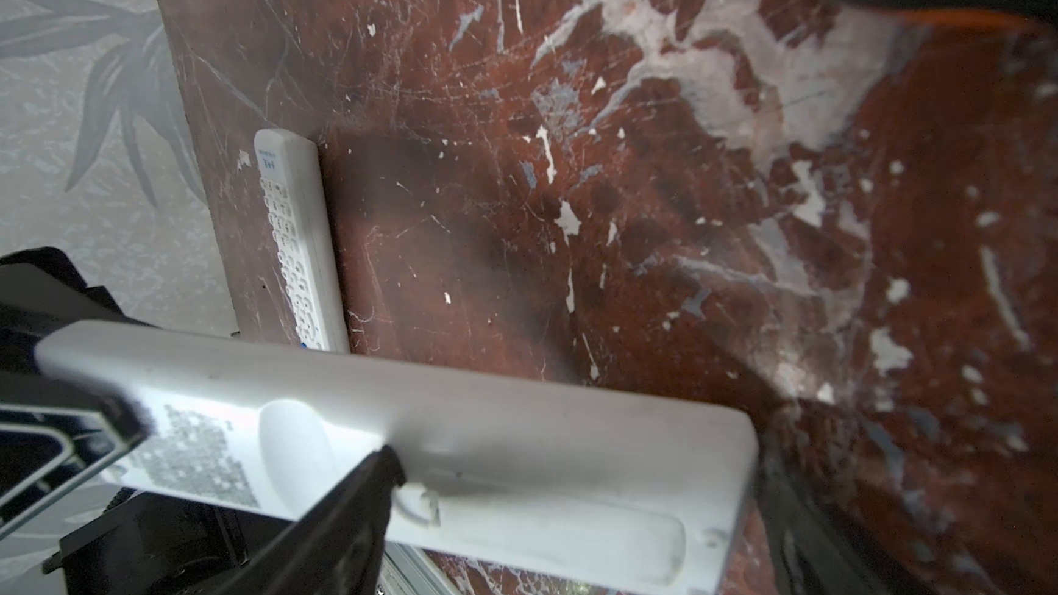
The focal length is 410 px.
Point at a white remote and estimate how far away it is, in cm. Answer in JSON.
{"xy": [286, 152], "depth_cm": 22.3}
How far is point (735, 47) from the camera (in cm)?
8.7
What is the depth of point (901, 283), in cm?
7.7
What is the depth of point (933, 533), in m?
0.081
